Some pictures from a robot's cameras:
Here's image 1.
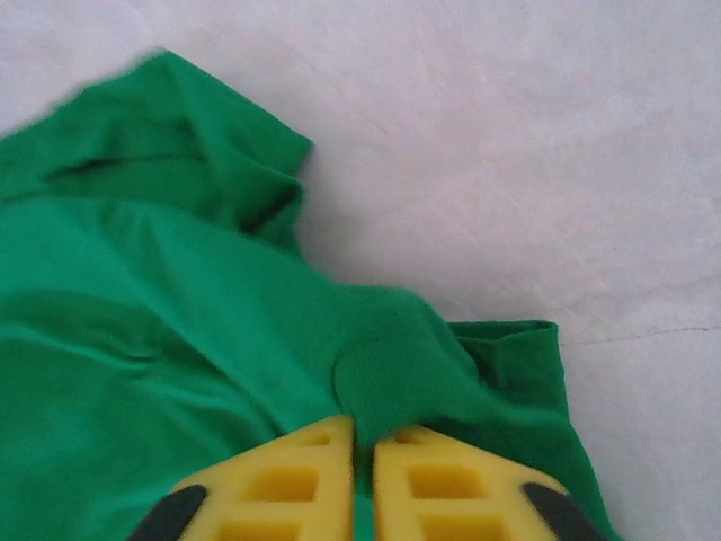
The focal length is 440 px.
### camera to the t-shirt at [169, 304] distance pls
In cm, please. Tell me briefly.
Approximately 15.0 centimeters.

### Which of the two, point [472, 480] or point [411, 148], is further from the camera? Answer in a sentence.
That's point [411, 148].

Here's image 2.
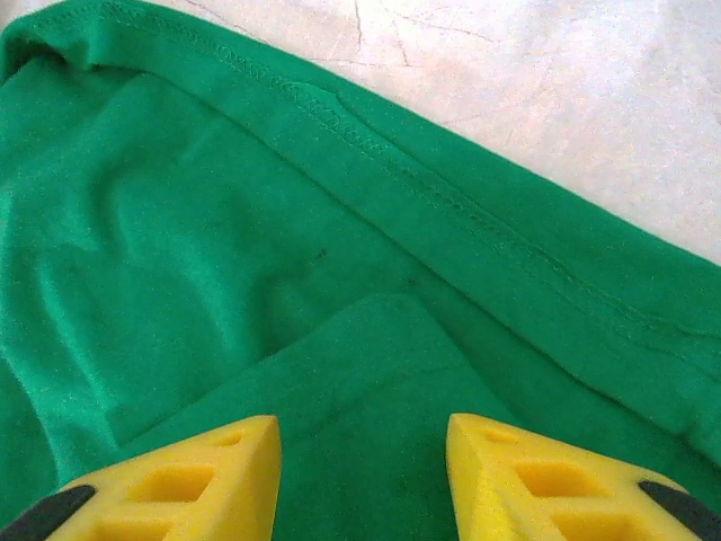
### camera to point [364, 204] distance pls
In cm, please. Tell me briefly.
Estimated at 13.0 centimeters.

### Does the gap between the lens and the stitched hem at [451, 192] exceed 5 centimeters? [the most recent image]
yes

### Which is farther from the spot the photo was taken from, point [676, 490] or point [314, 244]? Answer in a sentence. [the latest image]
That would be point [314, 244].

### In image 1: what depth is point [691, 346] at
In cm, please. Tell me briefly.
About 15.6 centimeters from the camera.

